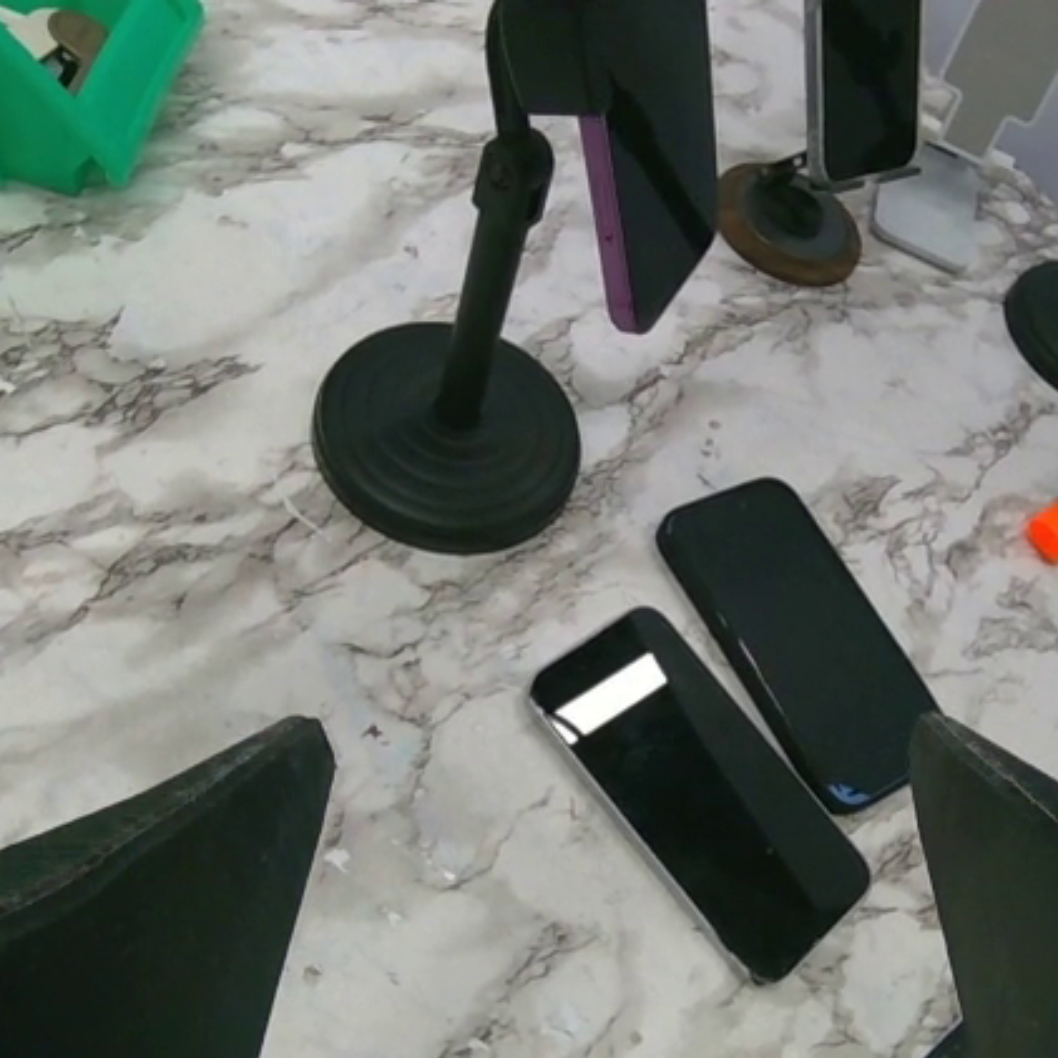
Q: If you measured the black phone @ (682, 765) with a tape, what would you get along its longest side?
A: 14.3 cm
Q: Estimate how far from the lens the black phone @ (682, 765) is.
A: 38.0 cm
Q: I'd like to know the distance between the black phone @ (682, 765) and the purple-edged phone @ (652, 144).
A: 21.9 cm
